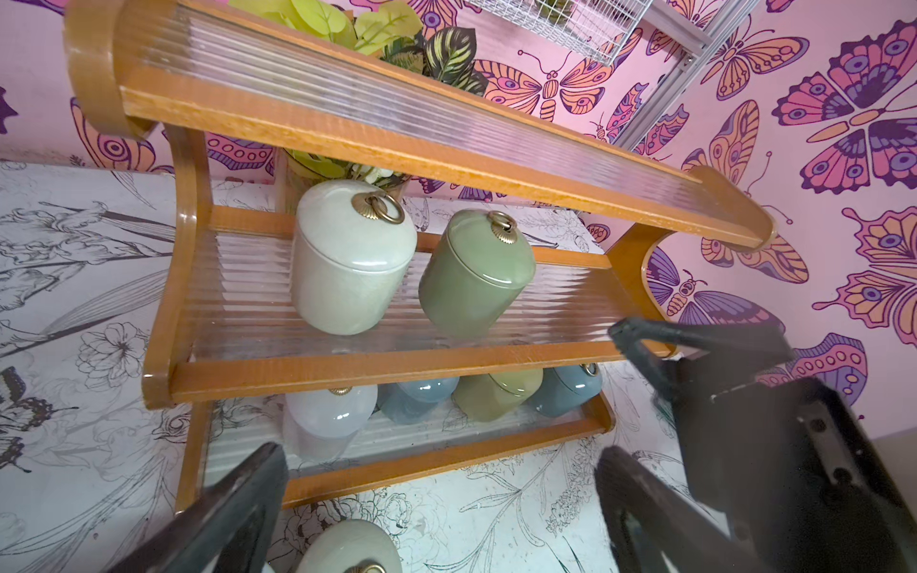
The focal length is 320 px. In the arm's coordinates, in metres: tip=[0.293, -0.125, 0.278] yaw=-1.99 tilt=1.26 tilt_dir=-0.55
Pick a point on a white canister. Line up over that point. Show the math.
White canister: pixel (330, 414)
Spot straight below the gripper: (342, 546)
Offset right in the image ≈ -0.028 m
Offset up in the image ≈ 0.075 m
Image right, in the arm's axes = (cos(yaw), sin(yaw)) = (cos(-1.99), sin(-1.99)) = (-0.407, -0.913)
Image up, in the arm's axes = (-sin(yaw), cos(yaw)) = (0.913, -0.407)
Move = offset right · image right + offset up · image up = -0.028 · (-0.407, -0.913) + 0.075 · (0.913, -0.407) = (0.080, -0.005) m
Goal = tip + move = (0.293, -0.125) + (0.080, -0.005) = (0.373, -0.130) m
Distance to move = √(0.080² + (-0.005)²) = 0.080 m
Lined up before moving (within 0.02 m)? 0.080 ≥ 0.02, so no
